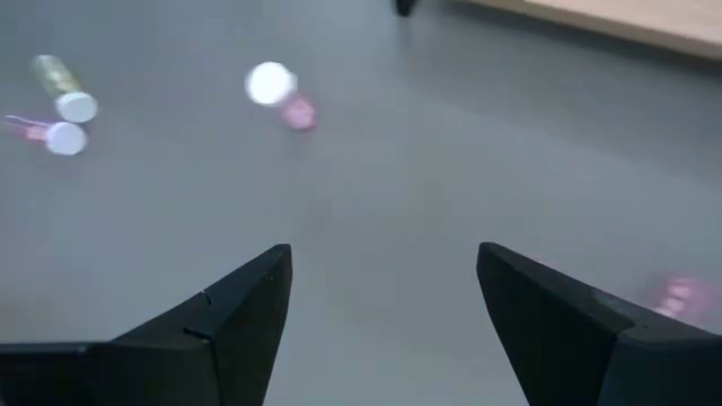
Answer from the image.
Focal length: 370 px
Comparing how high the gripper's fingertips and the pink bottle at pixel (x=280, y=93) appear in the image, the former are lower.
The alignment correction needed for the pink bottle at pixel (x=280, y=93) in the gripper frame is 6 centimetres left and 4 centimetres up.
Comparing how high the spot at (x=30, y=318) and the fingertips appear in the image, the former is lower.
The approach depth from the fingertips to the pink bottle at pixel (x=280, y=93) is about 14 centimetres.
